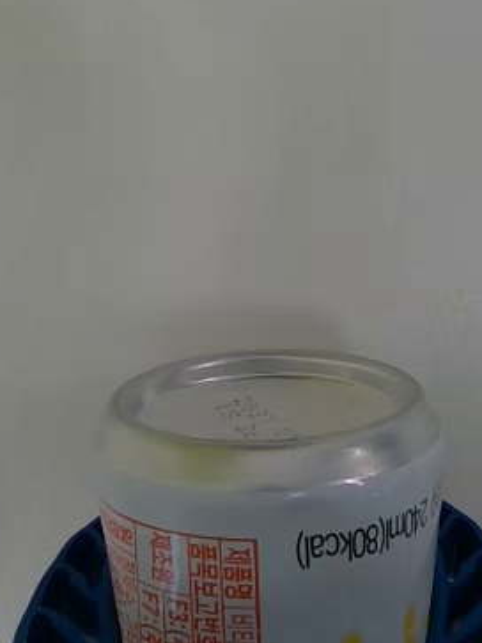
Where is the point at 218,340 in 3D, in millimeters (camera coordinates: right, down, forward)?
(-5, 4, 148)

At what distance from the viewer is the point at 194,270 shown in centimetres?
14.7

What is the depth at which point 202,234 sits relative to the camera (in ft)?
0.480

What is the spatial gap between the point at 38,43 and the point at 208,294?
63 mm

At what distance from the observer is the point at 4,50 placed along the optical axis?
145 mm

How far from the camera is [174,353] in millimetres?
148

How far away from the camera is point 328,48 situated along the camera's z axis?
0.459ft

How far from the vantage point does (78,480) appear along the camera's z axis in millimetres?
154

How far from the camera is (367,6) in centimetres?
13.8

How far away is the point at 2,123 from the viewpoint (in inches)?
5.79

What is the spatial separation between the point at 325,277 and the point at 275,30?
0.052 meters

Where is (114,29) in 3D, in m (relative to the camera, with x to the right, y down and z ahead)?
(-0.026, -0.061, 0.143)

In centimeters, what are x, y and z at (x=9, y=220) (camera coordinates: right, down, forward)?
(-4.9, -2.2, 14.9)

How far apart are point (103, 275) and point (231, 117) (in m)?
0.043

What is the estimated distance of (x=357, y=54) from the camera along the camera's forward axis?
0.139 meters

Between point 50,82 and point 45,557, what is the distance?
10.2cm

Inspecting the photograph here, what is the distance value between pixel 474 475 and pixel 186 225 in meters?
0.081
